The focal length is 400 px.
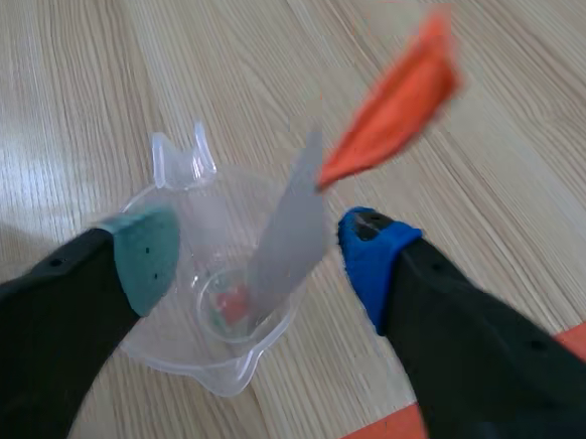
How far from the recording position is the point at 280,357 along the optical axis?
237 mm

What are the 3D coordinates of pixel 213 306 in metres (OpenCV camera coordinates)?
(-0.050, 0.055, 0.251)

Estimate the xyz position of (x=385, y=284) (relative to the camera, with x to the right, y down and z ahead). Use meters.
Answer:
(0.026, 0.018, 0.113)

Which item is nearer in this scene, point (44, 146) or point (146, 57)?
point (44, 146)

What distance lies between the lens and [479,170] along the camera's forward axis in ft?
0.923

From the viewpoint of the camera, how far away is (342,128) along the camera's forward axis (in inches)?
11.89

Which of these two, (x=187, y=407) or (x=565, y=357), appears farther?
(x=187, y=407)

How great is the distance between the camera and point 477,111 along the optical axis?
0.993 feet

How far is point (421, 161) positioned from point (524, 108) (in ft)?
0.323

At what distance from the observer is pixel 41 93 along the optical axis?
330 millimetres

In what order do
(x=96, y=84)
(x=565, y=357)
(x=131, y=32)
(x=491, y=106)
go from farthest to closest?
(x=131, y=32) > (x=96, y=84) > (x=491, y=106) > (x=565, y=357)

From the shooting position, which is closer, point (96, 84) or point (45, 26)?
point (96, 84)

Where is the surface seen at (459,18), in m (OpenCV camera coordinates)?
(0.149, -0.180, 0.343)

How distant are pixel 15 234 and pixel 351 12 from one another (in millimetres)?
329

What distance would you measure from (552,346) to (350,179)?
0.220 meters

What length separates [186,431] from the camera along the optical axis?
0.224 metres

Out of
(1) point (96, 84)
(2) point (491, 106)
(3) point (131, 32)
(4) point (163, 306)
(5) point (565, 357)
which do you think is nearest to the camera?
(5) point (565, 357)

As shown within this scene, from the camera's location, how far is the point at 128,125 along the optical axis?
31.2cm

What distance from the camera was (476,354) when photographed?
0.076 metres

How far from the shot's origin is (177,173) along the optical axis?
29.0cm

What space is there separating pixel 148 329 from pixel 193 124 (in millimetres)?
158

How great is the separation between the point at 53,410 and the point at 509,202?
0.279 metres

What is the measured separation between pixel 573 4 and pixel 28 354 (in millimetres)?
460
